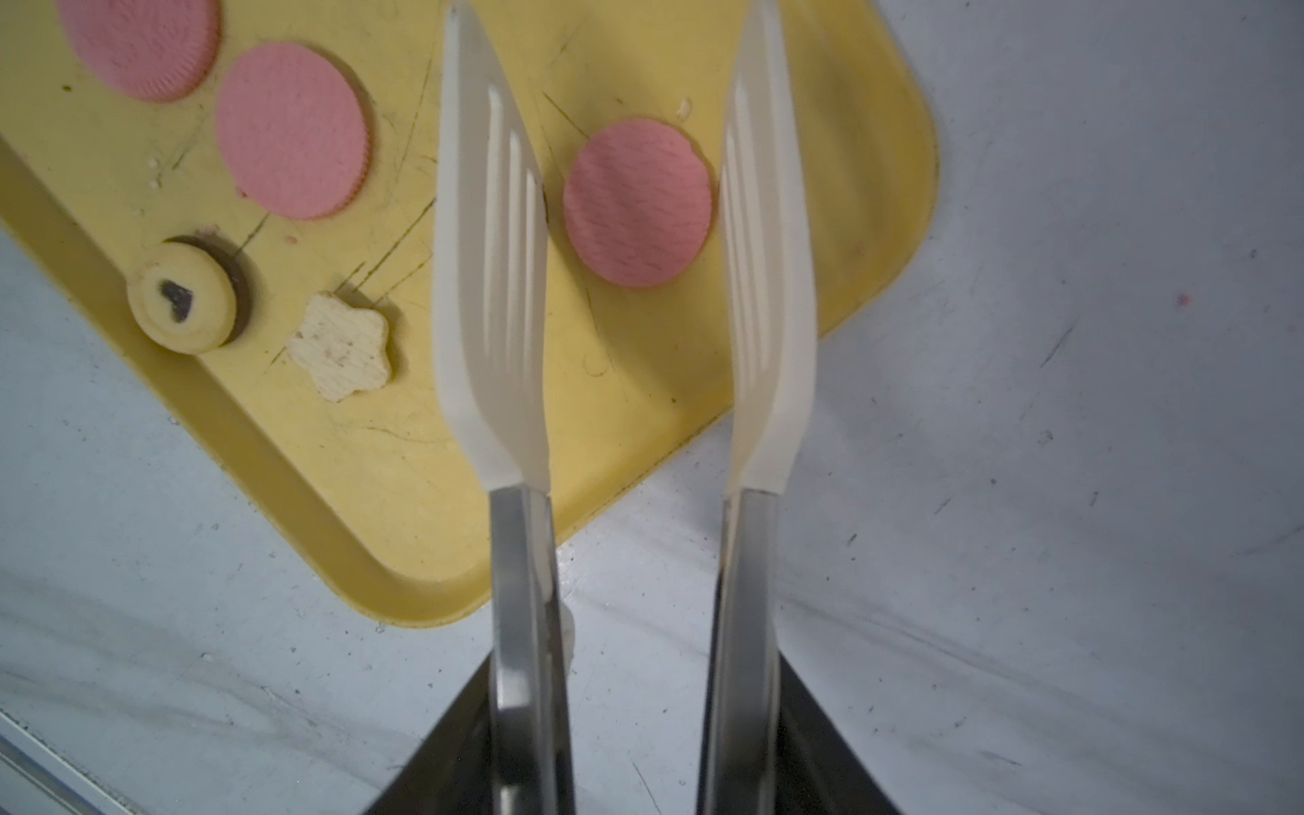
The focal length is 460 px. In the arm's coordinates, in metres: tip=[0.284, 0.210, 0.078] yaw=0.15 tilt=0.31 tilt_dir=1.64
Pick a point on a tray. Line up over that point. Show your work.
Tray: pixel (622, 394)
Where the gripper would land: (632, 532)
Error right in the image ≈ -0.003 m
Error up in the image ≈ 0.046 m
Image right, in the arm's axes = (cos(yaw), sin(yaw)) = (cos(0.15), sin(0.15)) = (0.989, 0.149)
Image up, in the arm's axes = (-sin(yaw), cos(yaw)) = (-0.149, 0.989)
Move = error right × image right + error up × image up = -0.003 × (0.989, 0.149) + 0.046 × (-0.149, 0.989) = (-0.010, 0.045) m
New position = tip + move = (0.284, 0.210) + (-0.010, 0.045) = (0.274, 0.255) m
Length of the move = √((-0.010)² + 0.045²) = 0.046 m
Lined up already (within 0.02 m)? 0.046 ≥ 0.02, so no
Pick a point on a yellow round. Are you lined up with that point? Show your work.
Yellow round: pixel (184, 296)
Where the gripper would land: (632, 532)
Error right in the image ≈ -0.135 m
Error up in the image ≈ 0.073 m
Image right, in the arm's axes = (cos(yaw), sin(yaw)) = (cos(0.15), sin(0.15)) = (0.989, 0.149)
Image up, in the arm's axes = (-sin(yaw), cos(yaw)) = (-0.149, 0.989)
Move = error right × image right + error up × image up = -0.135 × (0.989, 0.149) + 0.073 × (-0.149, 0.989) = (-0.144, 0.052) m
New position = tip + move = (0.284, 0.210) + (-0.144, 0.052) = (0.140, 0.262) m
Length of the move = √((-0.144)² + 0.052²) = 0.153 m
Lined up (within 0.02 m)? 0.153 ≥ 0.02, so no
